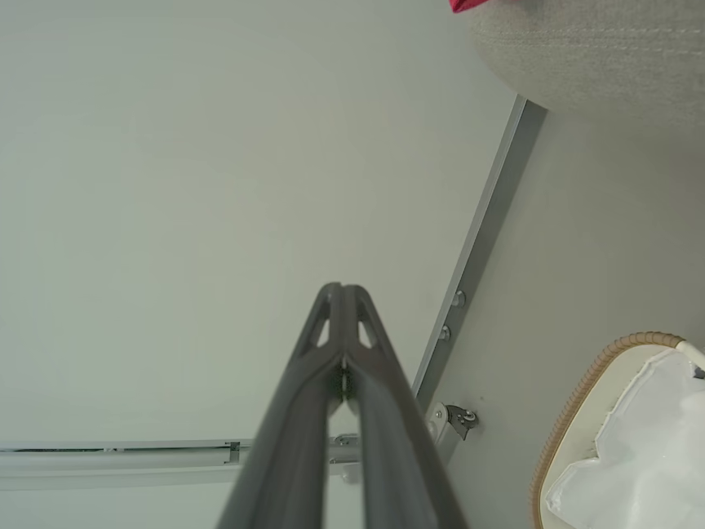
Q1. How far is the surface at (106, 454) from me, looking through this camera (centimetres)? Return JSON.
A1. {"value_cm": 83.9}

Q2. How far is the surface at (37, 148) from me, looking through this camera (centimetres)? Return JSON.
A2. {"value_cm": 55.8}

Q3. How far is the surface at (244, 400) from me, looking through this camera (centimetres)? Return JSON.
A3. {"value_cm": 88.1}

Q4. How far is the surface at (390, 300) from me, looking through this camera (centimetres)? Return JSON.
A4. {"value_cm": 83.6}

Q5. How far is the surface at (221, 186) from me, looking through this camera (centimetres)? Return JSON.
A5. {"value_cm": 65.4}

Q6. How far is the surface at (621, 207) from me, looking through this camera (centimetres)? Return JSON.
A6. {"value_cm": 58.0}

